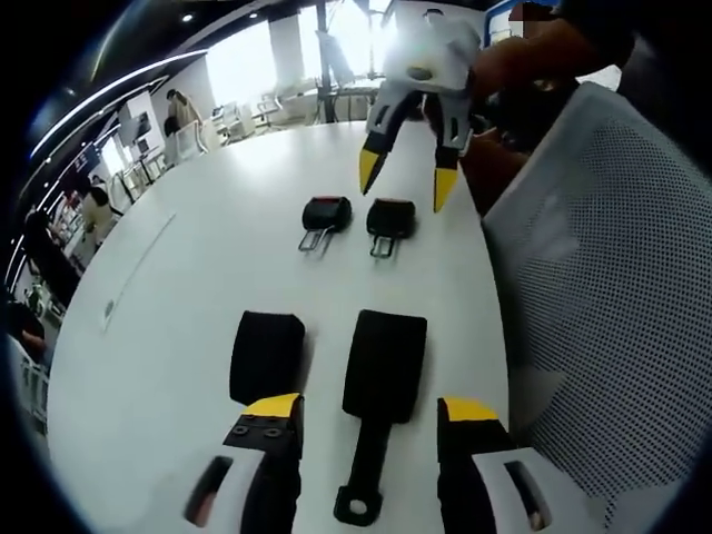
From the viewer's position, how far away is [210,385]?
0.15m

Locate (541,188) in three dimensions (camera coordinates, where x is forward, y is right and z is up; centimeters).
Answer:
(17.1, 17.2, 9.1)

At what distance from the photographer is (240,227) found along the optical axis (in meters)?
0.27

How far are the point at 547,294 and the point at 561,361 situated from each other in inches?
2.29

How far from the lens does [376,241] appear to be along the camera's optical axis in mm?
232

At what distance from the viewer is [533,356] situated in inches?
5.88

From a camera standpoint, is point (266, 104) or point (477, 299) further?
point (266, 104)

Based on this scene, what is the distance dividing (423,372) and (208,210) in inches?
14.84

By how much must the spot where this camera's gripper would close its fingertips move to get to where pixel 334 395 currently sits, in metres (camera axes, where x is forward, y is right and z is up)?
(0.034, -0.026, -0.021)

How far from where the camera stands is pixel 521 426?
12.7 cm

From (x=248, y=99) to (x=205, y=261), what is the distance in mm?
3877

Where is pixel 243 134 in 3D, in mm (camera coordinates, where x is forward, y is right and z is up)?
(2881, -1990, 2385)

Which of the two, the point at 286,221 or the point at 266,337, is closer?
the point at 266,337

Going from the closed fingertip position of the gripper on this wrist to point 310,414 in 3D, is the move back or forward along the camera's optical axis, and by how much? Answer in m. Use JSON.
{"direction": "forward", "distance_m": 0.026}

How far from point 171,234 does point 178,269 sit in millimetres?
113

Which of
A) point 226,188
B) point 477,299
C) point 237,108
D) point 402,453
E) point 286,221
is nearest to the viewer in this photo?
point 402,453

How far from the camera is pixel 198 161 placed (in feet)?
1.68

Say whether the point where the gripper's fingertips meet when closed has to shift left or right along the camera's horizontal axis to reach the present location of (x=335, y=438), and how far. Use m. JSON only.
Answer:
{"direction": "left", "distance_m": 0.024}

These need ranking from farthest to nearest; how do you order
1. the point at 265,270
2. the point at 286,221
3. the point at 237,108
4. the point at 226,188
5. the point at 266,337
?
1. the point at 237,108
2. the point at 226,188
3. the point at 286,221
4. the point at 265,270
5. the point at 266,337

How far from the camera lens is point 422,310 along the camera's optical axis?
7.30 inches

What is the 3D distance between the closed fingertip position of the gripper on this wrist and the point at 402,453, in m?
0.06

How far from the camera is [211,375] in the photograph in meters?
0.16

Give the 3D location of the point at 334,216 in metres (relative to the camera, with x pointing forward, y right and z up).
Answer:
(0.238, -0.033, 0.068)

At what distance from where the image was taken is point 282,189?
0.31 m

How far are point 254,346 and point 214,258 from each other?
0.16 metres

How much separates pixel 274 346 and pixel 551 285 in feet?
0.72
